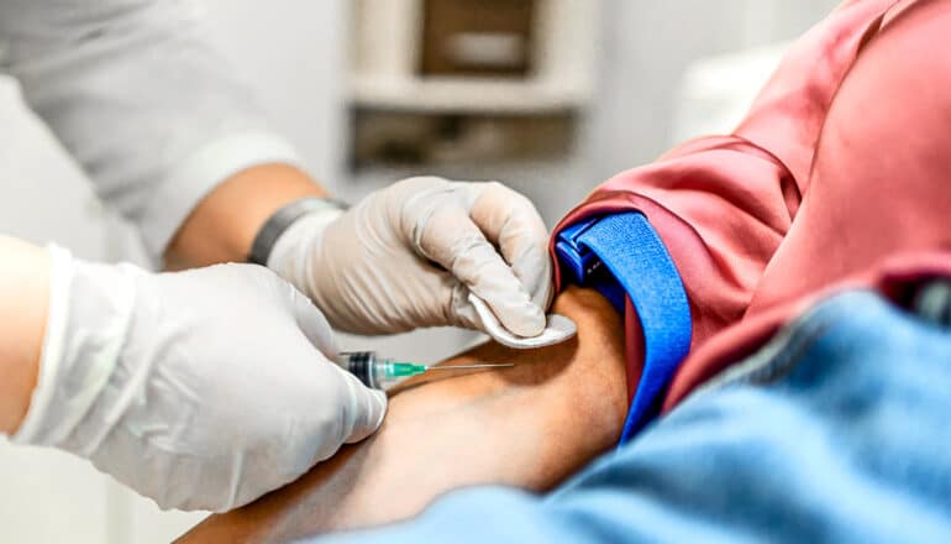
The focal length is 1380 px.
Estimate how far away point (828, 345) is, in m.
0.485
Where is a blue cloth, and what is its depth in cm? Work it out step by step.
Location: (647, 288)
Opposite edges: (605, 216), (657, 409)
Span in the image = √((657 - 605)² + (409 - 216)²) = 200 px
Actual span ≈ 9.5 cm
Distance from the camera = focal length · actual span / span in the image = 1380 · 9.5 / 200 = 65.5 cm
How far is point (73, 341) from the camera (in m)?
0.576
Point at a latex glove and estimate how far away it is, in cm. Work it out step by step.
Location: (192, 382)
Opposite edges: (43, 352), (381, 416)
Span in the image = √((381 - 43)² + (416 - 352)²) = 344 px
Actual span ≈ 15.1 cm
Distance from the camera = focal length · actual span / span in the image = 1380 · 15.1 / 344 = 60.6 cm
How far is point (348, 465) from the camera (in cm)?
65.7
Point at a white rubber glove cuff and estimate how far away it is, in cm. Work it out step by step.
Location: (77, 354)
Opposite edges: (52, 445), (99, 265)
Span in the image = √((99 - 52)² + (445 - 265)²) = 186 px
Actual span ≈ 7.9 cm
Distance from the camera = focal length · actual span / span in the image = 1380 · 7.9 / 186 = 58.6 cm
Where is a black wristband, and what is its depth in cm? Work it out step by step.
Location: (284, 223)
Opposite edges: (248, 255), (329, 198)
Span in the image = √((329 - 248)² + (255 - 198)²) = 99 px
Actual span ≈ 6.3 cm
Distance from the camera = focal length · actual span / span in the image = 1380 · 6.3 / 99 = 87.8 cm
